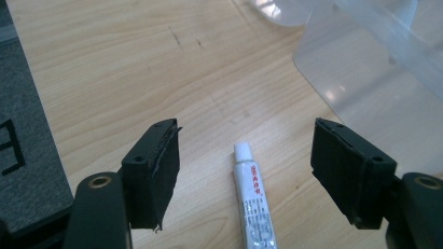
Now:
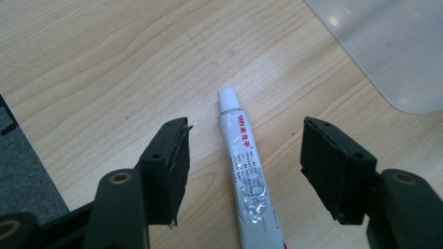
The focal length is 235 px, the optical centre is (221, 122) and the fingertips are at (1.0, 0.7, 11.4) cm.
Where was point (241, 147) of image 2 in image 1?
[252, 194]
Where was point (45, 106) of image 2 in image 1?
[85, 144]
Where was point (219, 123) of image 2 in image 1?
[233, 171]
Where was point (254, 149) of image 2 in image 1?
[264, 196]
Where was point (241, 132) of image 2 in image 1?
[253, 180]
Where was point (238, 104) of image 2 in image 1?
[251, 156]
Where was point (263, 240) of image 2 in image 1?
out of view
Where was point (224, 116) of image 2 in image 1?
[239, 166]
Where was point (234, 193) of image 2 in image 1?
[243, 237]
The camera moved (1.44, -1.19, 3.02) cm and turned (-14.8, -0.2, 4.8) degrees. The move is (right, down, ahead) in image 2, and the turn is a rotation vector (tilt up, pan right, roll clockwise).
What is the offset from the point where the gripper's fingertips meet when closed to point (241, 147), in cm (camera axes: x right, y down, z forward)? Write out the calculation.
Same point in image 1: (252, 194)
Lens distortion: small
Corrected for the turn = (252, 194) rotated by (14.8, 0.2, -4.8) degrees = (255, 129)
Parallax in y = 129 − 147 = -18 px
Pixels from centre = 129 − 122 = 7 px
Depth = (focal length × move down − pixels from centre × move ahead) ÷ parallax = (235 × (-1.19) − 7 × 3.02) ÷ (-18) = (-279.65 − 21.14) ÷ (-18) = -300.79 ÷ (-18) = 16.7 cm
Right of the camera = (x − centre x) × depth ÷ focal length = (241 − 221) × 16.7 ÷ 235 = 1.4 cm
Down from the camera = (y − centre y) × depth ÷ focal length = (147 − 122) × 16.7 ÷ 235 = 1.8 cm
Offset = (right, down, depth) − fingertips = (1.4, 1.8, 16.7) − (1.0, 0.7, 11.4) = (0.4, 1.1, 5.3) cm
Between the fingers? no
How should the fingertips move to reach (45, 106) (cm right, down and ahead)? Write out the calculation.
Same point in image 1: (85, 144)
Lens distortion: small
Corrected for the turn = (85, 144) rotated by (14.8, 0.2, -4.8) degrees = (85, 94)
Parallax in x = 85 − 45 = 40 px
Pixels from centre = 85 − 221 = -136 px
Depth = (focal length × move right − pixels from centre × move ahead) ÷ parallax = (235 × 1.44 − (-136) × 3.02) ÷ 40 = (338.4 − (-410.72)) ÷ 40 = 749.12 ÷ 40 = 18.7 cm
Right of the camera = (x − centre x) × depth ÷ focal length = (45 − 221) × 18.7 ÷ 235 = -14.0 cm
Down from the camera = (y − centre y) × depth ÷ focal length = (106 − 122) × 18.7 ÷ 235 = -1.3 cm
Offset = (right, down, depth) − fingertips = (-14.0, -1.3, 18.7) − (1.0, 0.7, 11.4) = (-15.0, -2.0, 7.3) cm
Between the fingers? no
